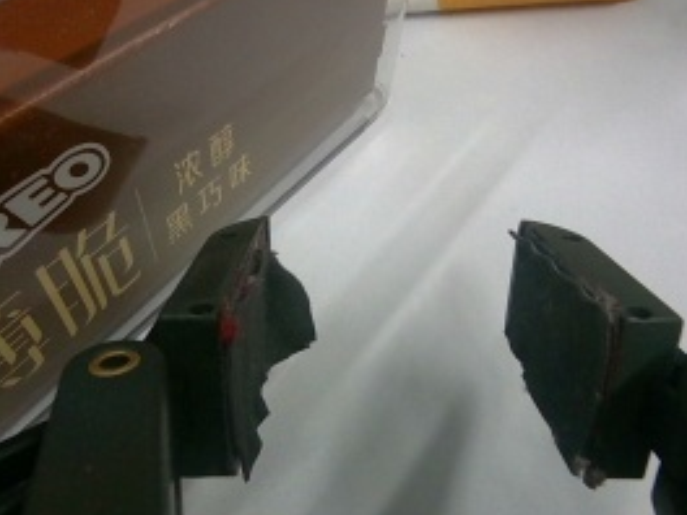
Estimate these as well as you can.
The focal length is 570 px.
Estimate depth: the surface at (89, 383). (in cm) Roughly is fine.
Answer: I'd estimate 7 centimetres.
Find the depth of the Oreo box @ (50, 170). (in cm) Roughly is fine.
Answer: That's 8 centimetres.
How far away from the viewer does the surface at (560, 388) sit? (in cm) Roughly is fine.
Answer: 7 centimetres.
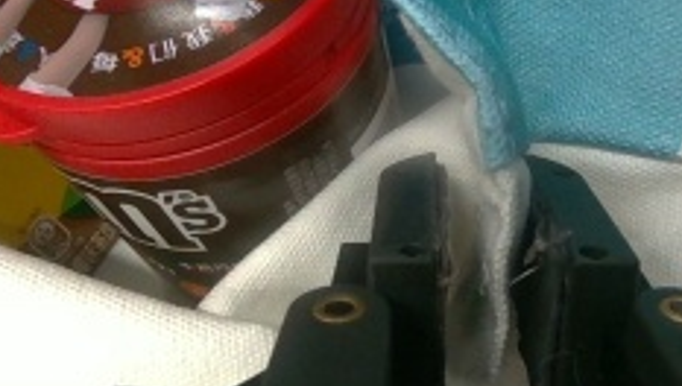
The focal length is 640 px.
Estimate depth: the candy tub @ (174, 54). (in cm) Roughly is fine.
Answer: I'd estimate 9 centimetres.
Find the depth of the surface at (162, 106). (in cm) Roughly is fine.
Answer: That's 9 centimetres.
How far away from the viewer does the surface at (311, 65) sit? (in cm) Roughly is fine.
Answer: 10 centimetres.
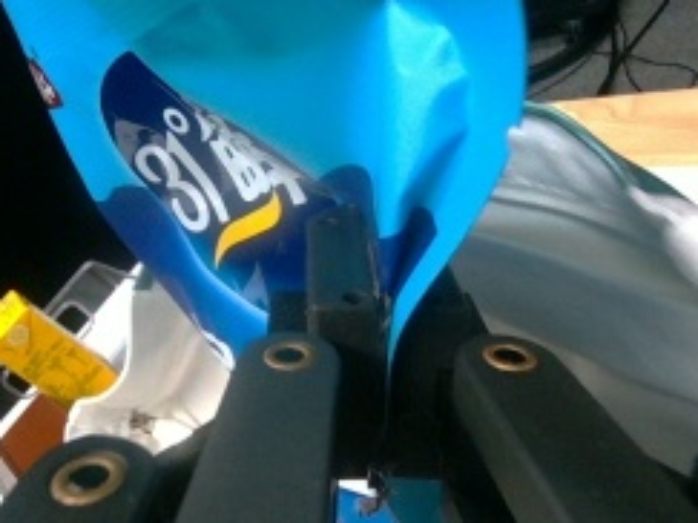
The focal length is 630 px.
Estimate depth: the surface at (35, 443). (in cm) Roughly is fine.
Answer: I'd estimate 40 centimetres.
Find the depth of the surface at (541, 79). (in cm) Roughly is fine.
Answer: That's 165 centimetres.
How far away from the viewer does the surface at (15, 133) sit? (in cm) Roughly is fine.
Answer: 113 centimetres.
